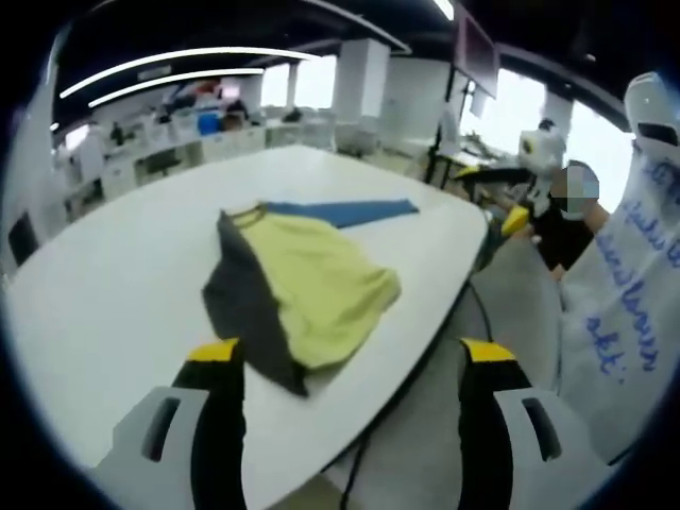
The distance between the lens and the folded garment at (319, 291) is 14.1 inches.
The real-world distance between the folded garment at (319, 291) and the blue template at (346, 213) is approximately 11.6 inches.
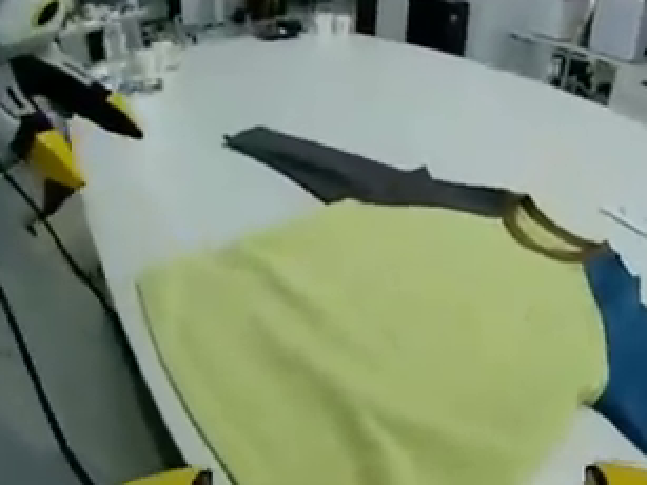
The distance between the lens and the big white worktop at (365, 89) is 37.6 inches.
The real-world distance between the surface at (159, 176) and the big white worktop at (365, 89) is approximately 20.8 inches.
